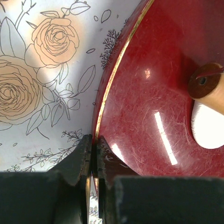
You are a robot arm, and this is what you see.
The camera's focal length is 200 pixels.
Camera distance of the dough seen at (x=211, y=130)? 0.192 meters
Point (x=104, y=130) is less than 0.29 meters from camera, true? yes
Distance, the dough seen at (x=211, y=130) to point (x=161, y=28)? 0.109 meters
Say the depth of the glossy round red plate seen at (x=159, y=56). 0.142 meters
Tell me the distance from the viewpoint to point (x=64, y=152). 0.149 meters
From the camera's viewpoint, is point (x=86, y=160) closer in than point (x=94, y=24)? yes
Is distance camera to point (x=161, y=28) smaller than 0.2 meters? yes
Compare point (x=209, y=118) with point (x=51, y=161): which one is closer to the camera? point (x=51, y=161)
